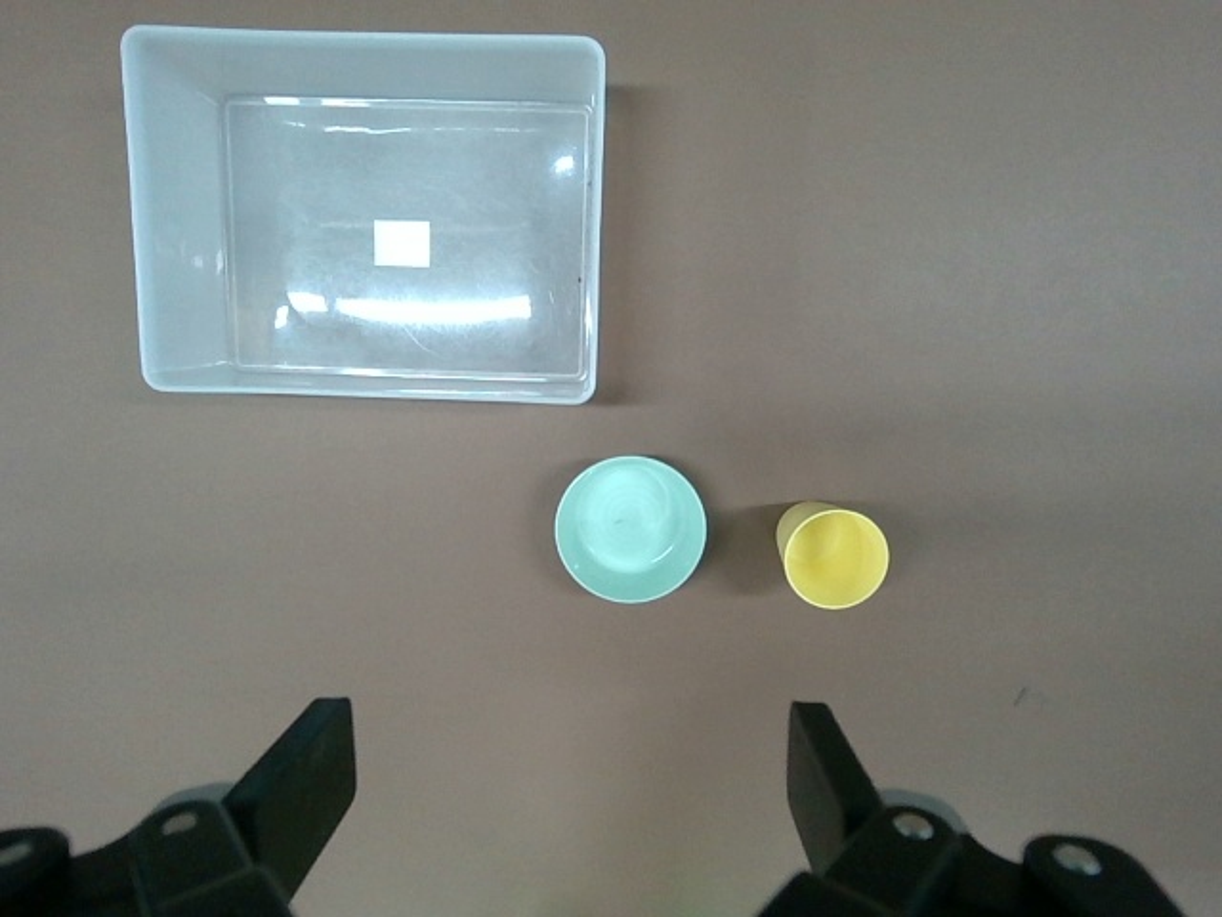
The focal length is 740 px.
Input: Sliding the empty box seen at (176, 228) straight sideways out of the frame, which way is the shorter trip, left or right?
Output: left
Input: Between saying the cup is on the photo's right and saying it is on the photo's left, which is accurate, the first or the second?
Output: the first
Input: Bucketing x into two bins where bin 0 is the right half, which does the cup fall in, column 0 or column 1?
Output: column 0
